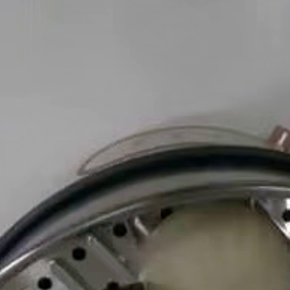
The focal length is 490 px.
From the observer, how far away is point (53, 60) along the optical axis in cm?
38.0

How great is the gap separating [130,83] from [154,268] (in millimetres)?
171

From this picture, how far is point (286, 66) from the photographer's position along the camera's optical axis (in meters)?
0.385

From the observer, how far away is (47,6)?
1.232 ft

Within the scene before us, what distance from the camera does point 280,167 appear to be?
0.671 ft

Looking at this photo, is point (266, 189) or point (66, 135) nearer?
point (266, 189)

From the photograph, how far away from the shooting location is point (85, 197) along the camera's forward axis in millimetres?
240

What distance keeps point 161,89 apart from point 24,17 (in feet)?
0.362

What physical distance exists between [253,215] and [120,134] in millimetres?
165

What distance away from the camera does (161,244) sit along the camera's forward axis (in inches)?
9.97

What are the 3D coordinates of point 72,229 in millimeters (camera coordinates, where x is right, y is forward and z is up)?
(-30, 213, -36)

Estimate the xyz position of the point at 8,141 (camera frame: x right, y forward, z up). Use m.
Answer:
(-0.101, 0.387, 0.001)

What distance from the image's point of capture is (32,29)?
1.238ft

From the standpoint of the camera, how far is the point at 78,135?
1.273 ft

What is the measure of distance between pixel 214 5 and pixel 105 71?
0.316ft

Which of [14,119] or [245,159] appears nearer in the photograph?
[245,159]
